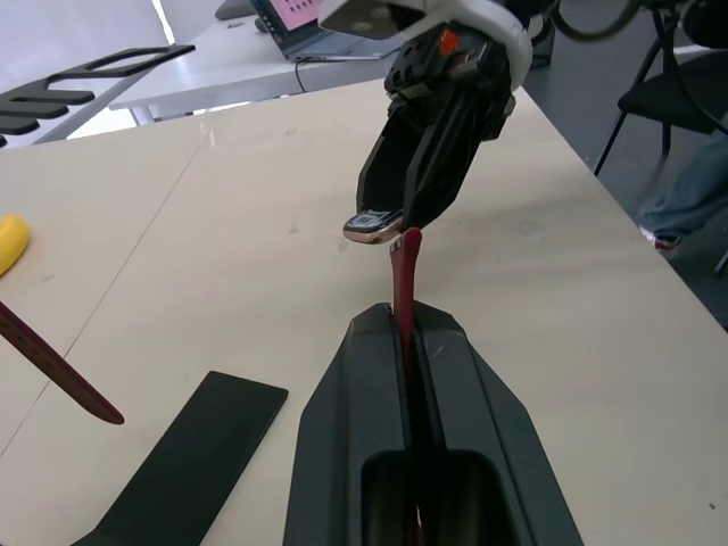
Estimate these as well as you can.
Q: For this image, is the camera closer to point (441, 356) or not, when compared with point (132, 243)?
A: Yes.
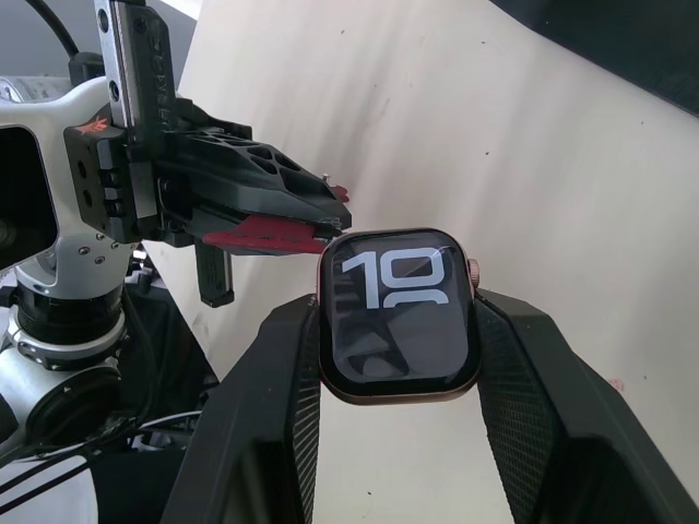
Q: For this image, is the camera closer to point (117, 33) or not, when compared with point (260, 50)?
A: Yes.
